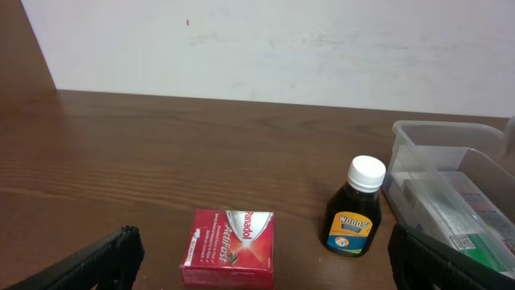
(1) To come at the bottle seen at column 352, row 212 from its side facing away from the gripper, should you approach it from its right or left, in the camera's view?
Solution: right
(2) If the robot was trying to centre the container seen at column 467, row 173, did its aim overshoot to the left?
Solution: yes
